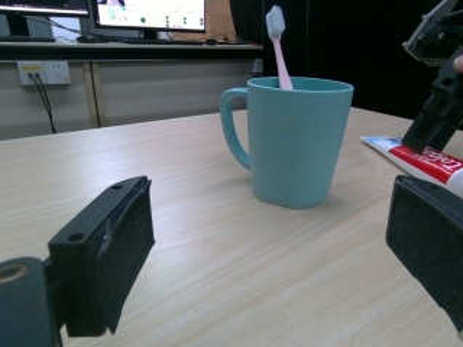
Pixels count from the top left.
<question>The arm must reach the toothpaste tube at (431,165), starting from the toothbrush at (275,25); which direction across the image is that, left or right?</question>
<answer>Right.</answer>
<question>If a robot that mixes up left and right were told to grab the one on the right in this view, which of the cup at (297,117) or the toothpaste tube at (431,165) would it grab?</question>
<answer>The cup.</answer>
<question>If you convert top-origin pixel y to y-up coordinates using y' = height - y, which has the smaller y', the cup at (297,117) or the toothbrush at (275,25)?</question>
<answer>The cup.</answer>
